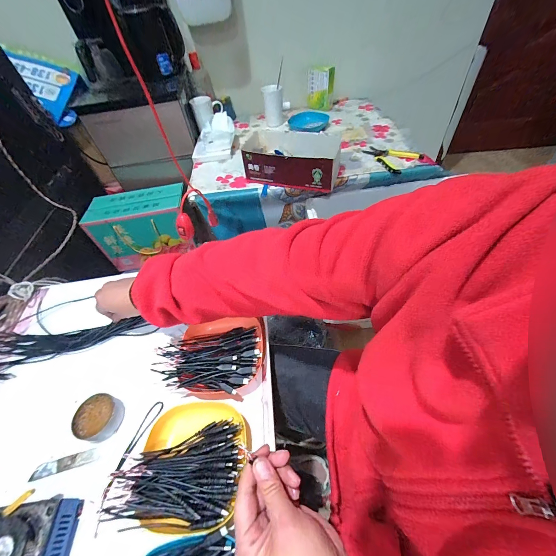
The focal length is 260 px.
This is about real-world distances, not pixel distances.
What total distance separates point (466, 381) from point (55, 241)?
3.085ft

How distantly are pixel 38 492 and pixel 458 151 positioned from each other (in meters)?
2.261

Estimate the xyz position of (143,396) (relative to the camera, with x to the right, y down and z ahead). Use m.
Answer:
(-0.221, 0.194, 0.425)

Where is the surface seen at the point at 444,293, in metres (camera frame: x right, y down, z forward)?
(0.122, 0.011, 0.190)

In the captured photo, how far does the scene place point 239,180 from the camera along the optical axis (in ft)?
2.561

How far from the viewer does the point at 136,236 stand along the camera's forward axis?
2.941 ft

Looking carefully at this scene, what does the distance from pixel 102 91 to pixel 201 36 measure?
360 millimetres

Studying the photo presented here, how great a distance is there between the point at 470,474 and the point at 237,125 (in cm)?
116.8

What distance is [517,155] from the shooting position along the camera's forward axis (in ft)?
5.612

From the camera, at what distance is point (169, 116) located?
79.0cm

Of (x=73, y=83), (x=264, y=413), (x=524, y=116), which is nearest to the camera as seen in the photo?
(x=264, y=413)

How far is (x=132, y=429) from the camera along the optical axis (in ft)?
1.295

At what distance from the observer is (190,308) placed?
394 mm

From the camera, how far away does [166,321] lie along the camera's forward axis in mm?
423

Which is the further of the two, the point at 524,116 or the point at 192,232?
the point at 524,116

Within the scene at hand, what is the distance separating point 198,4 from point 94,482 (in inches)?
45.42

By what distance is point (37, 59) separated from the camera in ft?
2.725

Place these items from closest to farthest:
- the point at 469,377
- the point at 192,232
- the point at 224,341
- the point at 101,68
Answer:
the point at 469,377 → the point at 224,341 → the point at 192,232 → the point at 101,68

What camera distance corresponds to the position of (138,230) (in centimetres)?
88.0

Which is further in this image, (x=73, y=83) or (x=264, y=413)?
(x=73, y=83)

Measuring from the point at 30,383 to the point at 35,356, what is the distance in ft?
0.163

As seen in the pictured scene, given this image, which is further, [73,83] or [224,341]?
[73,83]

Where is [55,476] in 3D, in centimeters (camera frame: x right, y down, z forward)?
(-31.4, 28.1, 36.7)
